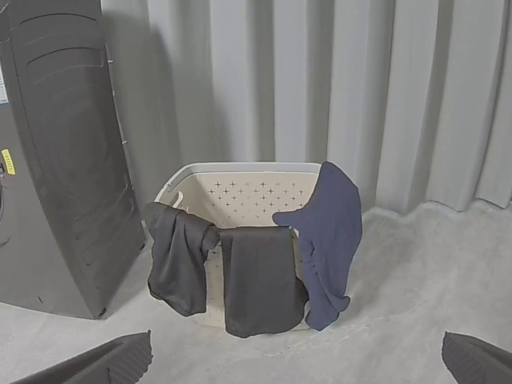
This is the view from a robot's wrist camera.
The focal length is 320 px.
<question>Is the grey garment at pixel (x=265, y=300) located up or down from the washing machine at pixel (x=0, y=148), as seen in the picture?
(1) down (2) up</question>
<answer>(1)</answer>
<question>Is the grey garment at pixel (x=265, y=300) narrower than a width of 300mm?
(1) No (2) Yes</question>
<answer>(2)</answer>
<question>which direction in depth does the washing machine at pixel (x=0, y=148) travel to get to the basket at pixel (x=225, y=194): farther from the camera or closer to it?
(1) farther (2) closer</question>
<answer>(1)</answer>
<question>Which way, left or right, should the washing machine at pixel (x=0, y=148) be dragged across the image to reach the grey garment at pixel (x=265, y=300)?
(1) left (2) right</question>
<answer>(2)</answer>
